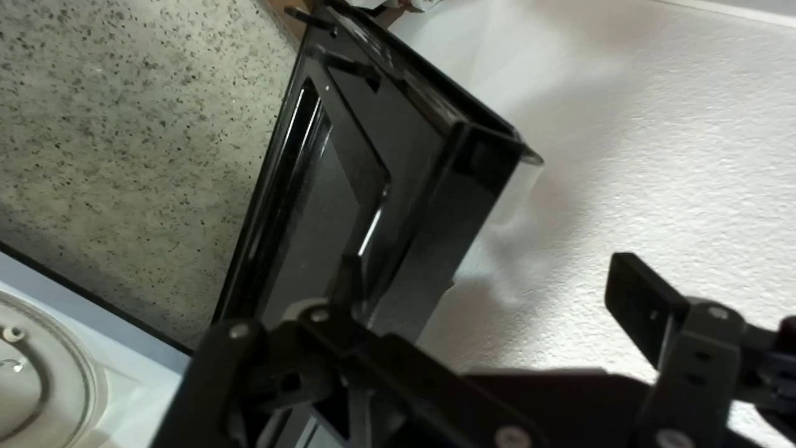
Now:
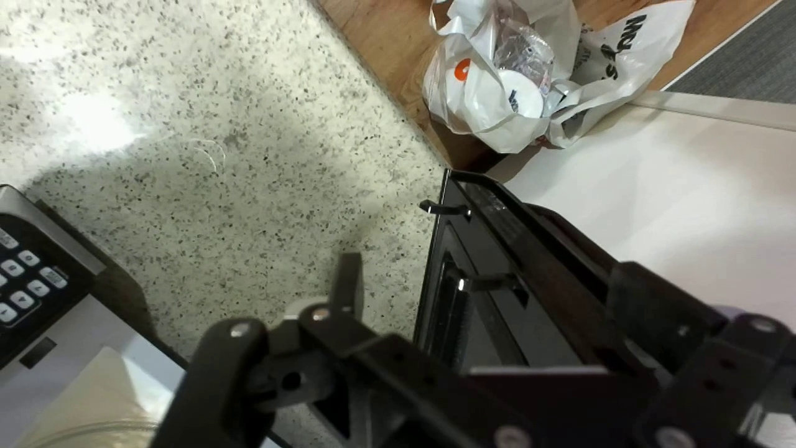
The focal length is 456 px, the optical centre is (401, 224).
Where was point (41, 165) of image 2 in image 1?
out of view
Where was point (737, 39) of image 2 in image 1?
out of view
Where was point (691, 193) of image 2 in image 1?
[524, 51]
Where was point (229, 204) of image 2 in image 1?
out of view
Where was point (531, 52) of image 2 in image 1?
out of view
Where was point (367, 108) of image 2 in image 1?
out of view
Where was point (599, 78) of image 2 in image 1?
out of view
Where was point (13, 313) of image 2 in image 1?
out of view
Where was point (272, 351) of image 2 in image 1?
on the gripper
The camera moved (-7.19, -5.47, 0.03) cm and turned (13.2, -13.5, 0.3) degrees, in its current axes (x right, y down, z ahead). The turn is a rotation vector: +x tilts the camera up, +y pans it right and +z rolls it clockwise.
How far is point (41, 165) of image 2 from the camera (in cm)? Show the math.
In image 1: out of view, so can't triangulate
Depth by eye ≈ 35.2 cm
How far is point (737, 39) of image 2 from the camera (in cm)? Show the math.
In image 1: out of view, so can't triangulate
Depth by eye ≈ 123.2 cm
